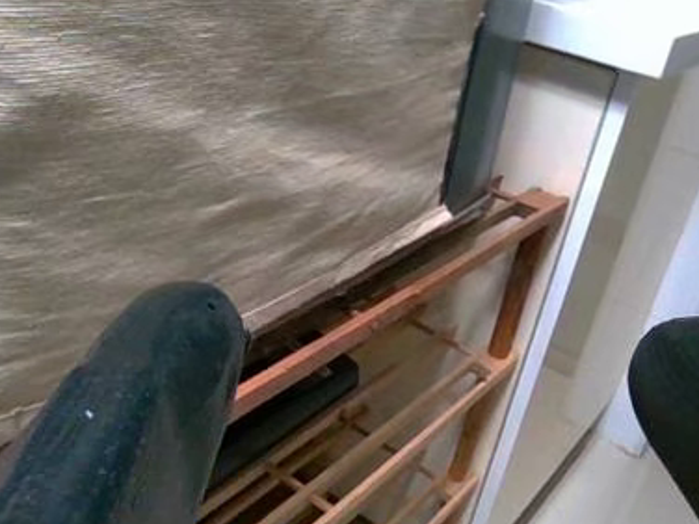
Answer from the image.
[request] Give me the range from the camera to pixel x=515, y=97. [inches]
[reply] It's roughly 25.8 inches from the lens.
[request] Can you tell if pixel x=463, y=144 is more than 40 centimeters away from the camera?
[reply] yes
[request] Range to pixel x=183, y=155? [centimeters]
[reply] Estimated at 29.7 centimeters.
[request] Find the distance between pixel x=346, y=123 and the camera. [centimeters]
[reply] It's 37.4 centimeters away.
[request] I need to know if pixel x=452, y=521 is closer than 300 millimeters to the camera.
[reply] no
